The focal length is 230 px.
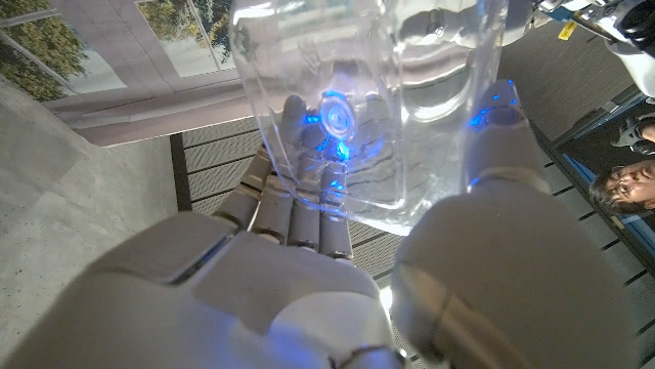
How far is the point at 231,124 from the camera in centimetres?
163.4

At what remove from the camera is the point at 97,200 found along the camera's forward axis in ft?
2.613

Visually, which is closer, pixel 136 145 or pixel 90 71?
pixel 90 71

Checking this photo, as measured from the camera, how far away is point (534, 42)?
1.673m

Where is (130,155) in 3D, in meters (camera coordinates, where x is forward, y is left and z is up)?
(1.063, 0.931, 0.160)

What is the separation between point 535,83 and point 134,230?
2669 mm

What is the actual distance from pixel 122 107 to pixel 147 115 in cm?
6.3

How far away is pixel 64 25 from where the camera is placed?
1.716 ft

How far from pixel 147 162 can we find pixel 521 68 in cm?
266.0

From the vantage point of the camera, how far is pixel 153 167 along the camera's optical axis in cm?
123.1

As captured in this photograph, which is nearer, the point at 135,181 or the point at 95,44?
the point at 95,44

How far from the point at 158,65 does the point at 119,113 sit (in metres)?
0.214

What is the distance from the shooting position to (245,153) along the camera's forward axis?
1.559 meters

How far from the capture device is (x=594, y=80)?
1428 mm

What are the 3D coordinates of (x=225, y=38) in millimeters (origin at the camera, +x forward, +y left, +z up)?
(652, 300, 405)

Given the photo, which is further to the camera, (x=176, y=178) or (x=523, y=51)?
(x=523, y=51)

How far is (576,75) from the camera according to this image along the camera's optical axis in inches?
58.98
